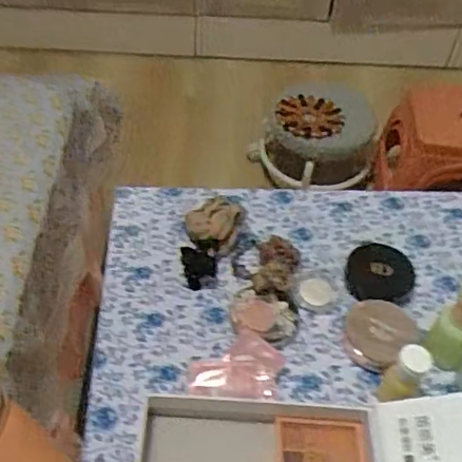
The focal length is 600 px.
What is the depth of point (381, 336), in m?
0.575
